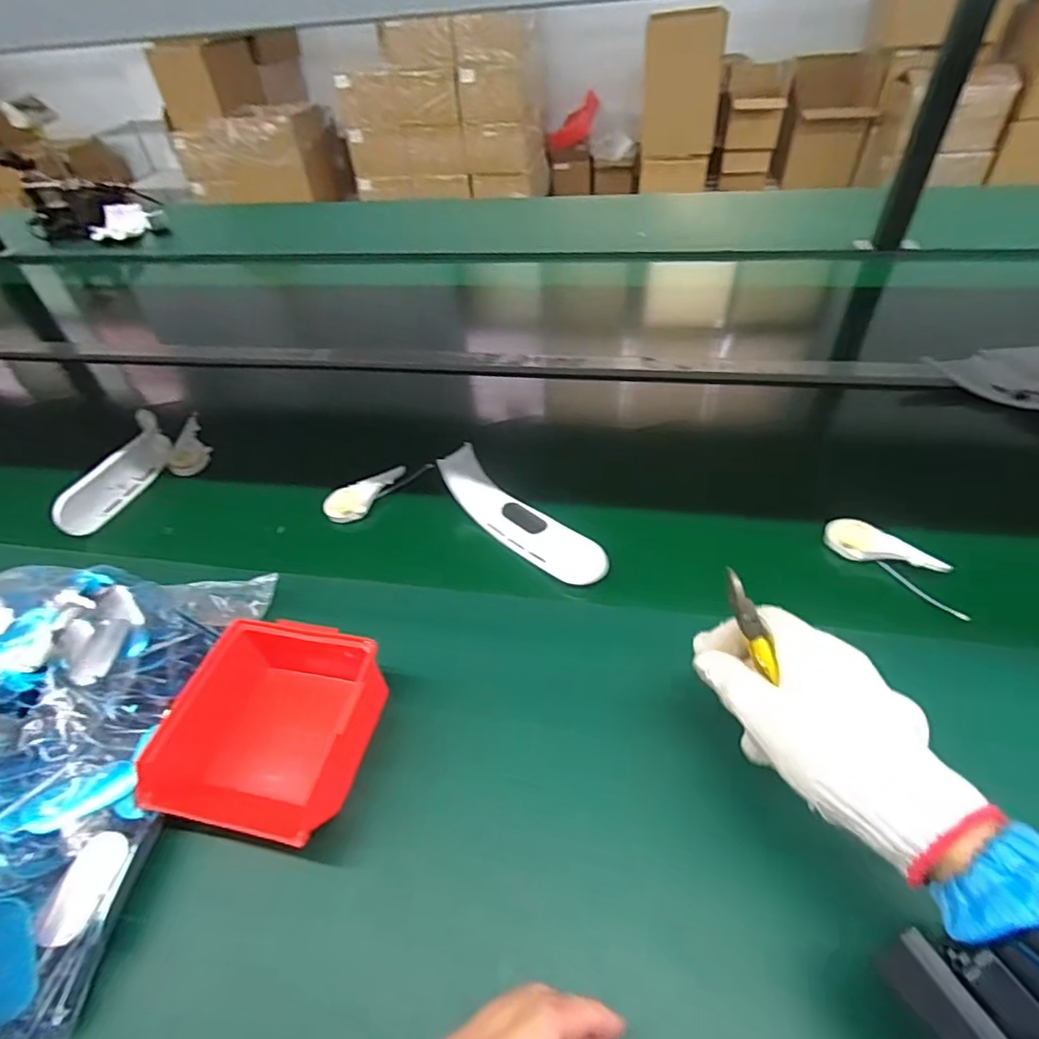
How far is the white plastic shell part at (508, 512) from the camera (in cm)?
54.8
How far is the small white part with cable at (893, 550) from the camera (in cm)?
50.1
